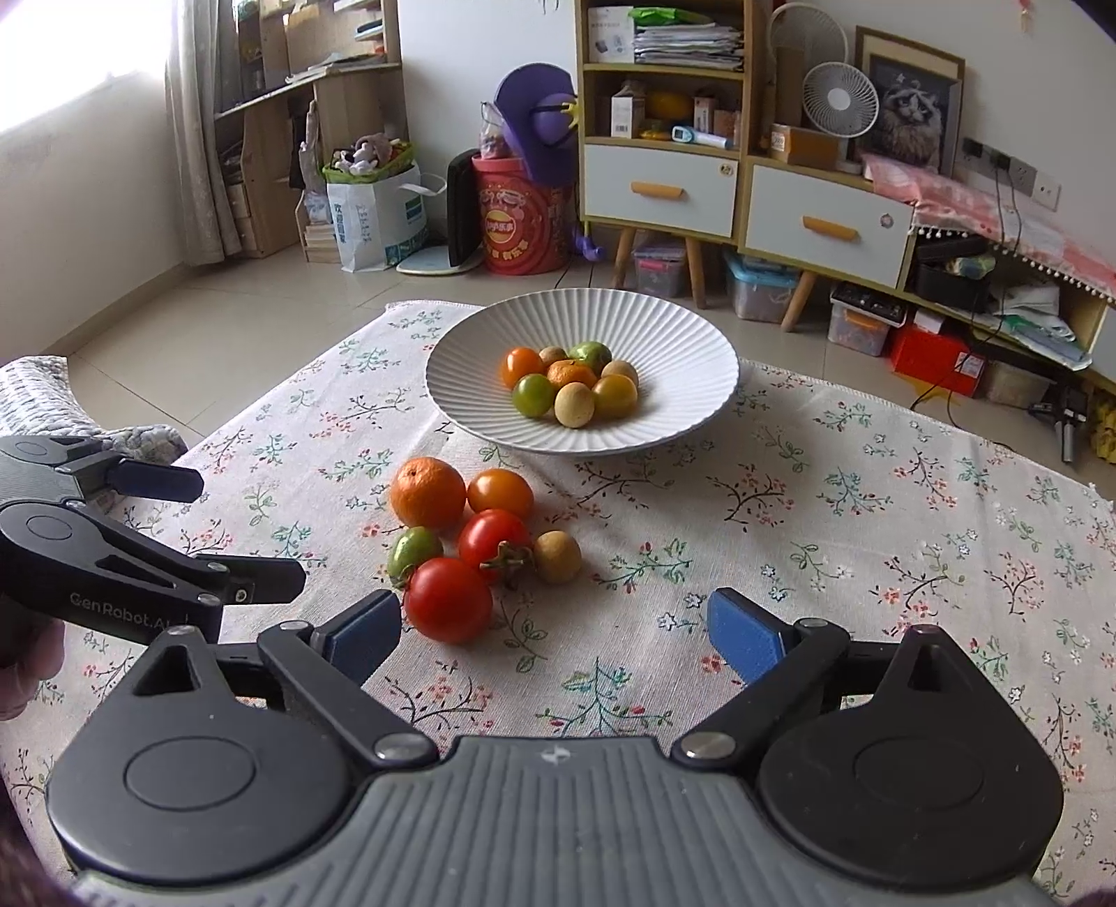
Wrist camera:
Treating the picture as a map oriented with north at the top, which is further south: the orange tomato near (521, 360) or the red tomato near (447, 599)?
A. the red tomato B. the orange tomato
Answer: A
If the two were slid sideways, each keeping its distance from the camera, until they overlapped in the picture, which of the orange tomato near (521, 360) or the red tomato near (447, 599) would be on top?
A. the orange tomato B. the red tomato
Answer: B
